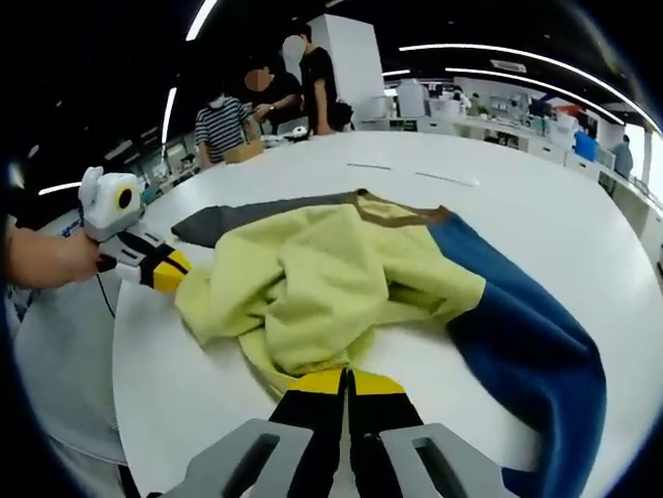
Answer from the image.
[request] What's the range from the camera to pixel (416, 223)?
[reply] approximately 21.6 centimeters
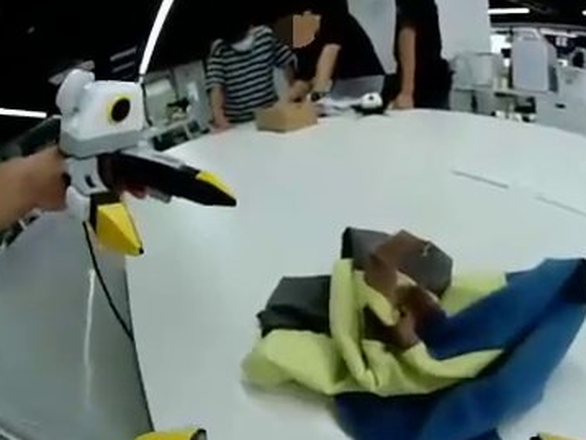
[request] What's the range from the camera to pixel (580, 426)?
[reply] approximately 13.5 centimeters
